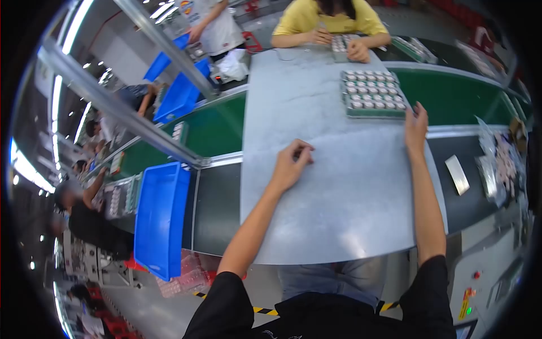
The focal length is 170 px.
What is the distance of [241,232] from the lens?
36.9cm

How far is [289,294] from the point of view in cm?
45.7

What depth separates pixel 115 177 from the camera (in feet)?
3.341

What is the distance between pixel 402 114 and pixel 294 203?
395 millimetres

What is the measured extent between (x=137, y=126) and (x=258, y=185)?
409 mm

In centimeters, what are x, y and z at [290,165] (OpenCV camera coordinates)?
(3.2, -1.1, 39.1)

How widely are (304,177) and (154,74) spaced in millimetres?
1013

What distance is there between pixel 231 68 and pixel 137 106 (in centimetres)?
123.4

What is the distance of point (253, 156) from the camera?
0.509 m

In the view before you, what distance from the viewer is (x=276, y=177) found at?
1.304ft

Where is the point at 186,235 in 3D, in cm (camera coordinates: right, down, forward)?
(-31.5, 22.7, 51.5)

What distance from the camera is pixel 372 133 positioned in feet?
1.347

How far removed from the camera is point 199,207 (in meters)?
0.546

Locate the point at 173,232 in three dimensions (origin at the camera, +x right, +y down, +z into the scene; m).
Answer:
(-0.344, 0.209, 0.475)

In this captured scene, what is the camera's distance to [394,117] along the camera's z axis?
386 millimetres

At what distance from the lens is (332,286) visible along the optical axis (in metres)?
0.433
